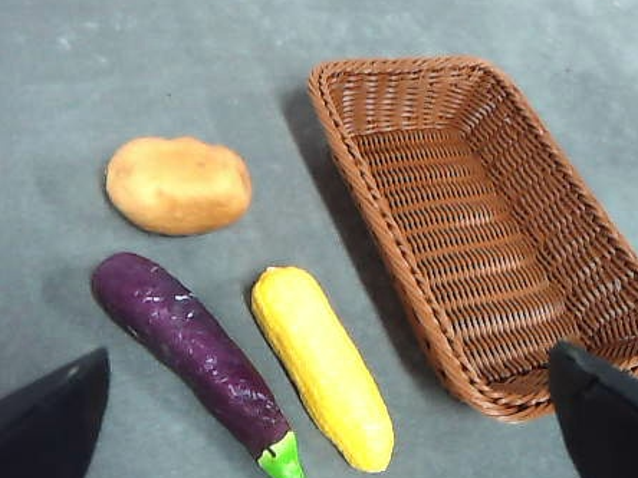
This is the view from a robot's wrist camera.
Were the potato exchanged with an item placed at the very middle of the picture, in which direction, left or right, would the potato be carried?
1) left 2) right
2)
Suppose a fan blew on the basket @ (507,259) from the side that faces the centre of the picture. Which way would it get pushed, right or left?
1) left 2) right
2)
